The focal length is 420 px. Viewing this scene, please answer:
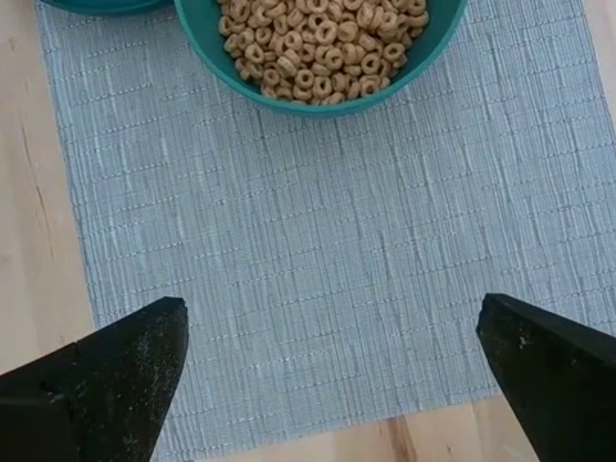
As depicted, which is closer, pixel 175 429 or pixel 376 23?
pixel 376 23

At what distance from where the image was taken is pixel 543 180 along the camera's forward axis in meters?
0.270

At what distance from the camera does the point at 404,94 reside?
27.6 cm

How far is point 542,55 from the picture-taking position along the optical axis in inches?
10.81

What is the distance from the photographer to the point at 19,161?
0.283 meters

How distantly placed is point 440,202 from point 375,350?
0.341 feet

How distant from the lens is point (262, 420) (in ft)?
0.874

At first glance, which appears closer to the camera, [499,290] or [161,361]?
[161,361]

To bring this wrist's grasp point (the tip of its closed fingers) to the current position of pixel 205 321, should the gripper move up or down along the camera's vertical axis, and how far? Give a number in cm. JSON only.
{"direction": "down", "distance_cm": 4.0}

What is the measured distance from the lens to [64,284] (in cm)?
27.7

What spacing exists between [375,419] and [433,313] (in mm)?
76

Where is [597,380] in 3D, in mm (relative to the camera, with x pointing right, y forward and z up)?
(49, 72, -26)

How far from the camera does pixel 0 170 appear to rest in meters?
0.283

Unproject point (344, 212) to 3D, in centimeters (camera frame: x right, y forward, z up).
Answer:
(2.4, 27.3, 1.2)

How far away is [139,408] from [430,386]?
0.738 feet

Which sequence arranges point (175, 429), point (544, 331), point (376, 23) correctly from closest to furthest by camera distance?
point (544, 331), point (376, 23), point (175, 429)

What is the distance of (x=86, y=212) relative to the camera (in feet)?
0.916

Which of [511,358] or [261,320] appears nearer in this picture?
[511,358]

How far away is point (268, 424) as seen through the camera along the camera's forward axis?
266 mm

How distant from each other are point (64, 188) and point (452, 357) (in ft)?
0.917

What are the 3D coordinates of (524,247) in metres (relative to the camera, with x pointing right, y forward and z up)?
(0.137, 0.268, -0.010)

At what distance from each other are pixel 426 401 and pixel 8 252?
0.967 ft

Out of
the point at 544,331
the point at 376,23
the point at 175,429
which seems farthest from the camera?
the point at 175,429

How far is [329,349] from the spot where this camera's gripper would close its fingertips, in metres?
0.169

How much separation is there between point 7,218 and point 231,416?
20.3cm

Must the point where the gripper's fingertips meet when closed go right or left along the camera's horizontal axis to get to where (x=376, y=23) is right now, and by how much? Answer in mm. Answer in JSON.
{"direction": "right", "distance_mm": 29}

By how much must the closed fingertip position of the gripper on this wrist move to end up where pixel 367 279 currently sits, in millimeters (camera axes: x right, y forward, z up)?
(30, 161, -11)
